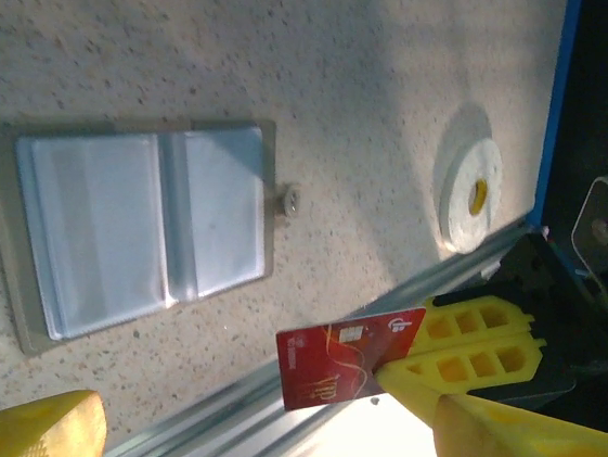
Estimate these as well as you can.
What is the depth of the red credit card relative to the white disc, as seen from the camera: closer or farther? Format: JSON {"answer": "closer"}
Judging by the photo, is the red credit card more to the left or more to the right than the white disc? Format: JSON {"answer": "left"}
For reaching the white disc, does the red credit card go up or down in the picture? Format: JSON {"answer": "up"}
